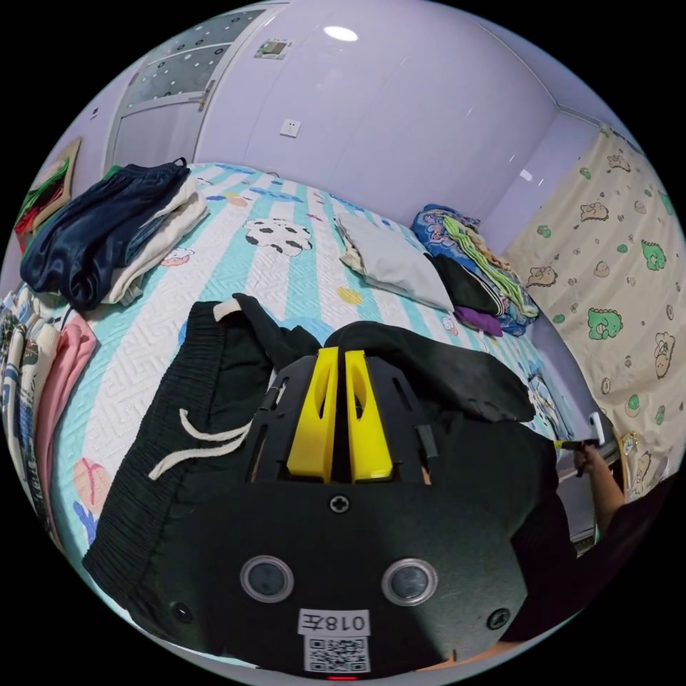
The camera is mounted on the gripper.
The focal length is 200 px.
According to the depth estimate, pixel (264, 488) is 4.9cm from the camera.
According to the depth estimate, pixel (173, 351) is 19.4cm from the camera.
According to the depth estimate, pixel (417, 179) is 108.5cm from the camera.
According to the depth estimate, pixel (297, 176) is 99.0cm from the camera.
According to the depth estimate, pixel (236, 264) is 33.6cm from the camera.
